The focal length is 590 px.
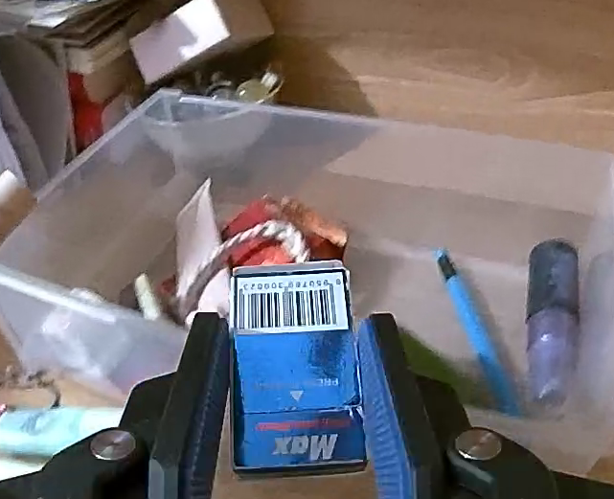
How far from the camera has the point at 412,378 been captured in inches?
3.88

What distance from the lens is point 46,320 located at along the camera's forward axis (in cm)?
23.1

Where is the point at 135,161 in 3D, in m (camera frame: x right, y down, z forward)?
(-0.096, -0.049, 0.320)

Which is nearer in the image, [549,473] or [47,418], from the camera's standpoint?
[549,473]

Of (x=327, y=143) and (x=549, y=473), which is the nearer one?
(x=549, y=473)

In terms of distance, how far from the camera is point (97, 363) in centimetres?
24.0

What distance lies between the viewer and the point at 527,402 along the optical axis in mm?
240

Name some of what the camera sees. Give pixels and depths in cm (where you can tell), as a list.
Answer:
- clear plastic bin [610, 319]
- blue Max staple box [296, 367]: 12.3 cm

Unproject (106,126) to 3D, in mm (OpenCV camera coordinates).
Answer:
(-137, -82, 382)

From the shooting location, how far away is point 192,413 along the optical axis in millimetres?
89

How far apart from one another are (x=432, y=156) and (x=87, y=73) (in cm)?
22.8

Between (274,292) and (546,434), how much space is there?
91mm

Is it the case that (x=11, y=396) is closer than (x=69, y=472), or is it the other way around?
(x=69, y=472)

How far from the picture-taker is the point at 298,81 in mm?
427

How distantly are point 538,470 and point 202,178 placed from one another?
12.35 inches

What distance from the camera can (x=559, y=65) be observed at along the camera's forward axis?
347 millimetres

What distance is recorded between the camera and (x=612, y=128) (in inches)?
14.07

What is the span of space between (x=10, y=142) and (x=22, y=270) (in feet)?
0.44
